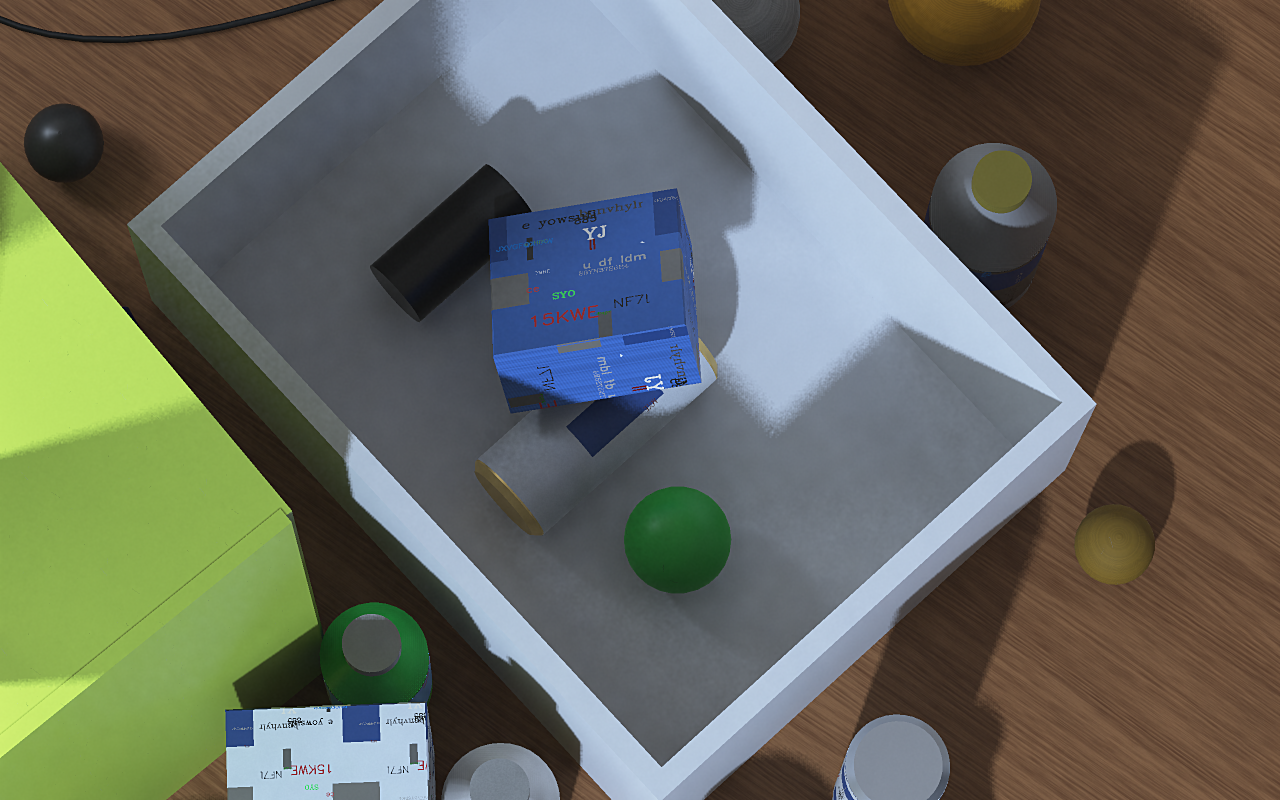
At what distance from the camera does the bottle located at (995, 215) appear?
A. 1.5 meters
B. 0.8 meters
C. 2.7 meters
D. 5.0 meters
C
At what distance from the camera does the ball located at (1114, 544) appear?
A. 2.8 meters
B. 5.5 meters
A
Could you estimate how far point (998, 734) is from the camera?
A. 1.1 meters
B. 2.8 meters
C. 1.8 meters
B
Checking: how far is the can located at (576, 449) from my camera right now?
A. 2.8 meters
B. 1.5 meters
A
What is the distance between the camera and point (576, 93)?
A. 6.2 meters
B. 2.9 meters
B
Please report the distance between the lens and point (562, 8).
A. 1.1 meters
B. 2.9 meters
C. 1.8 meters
B
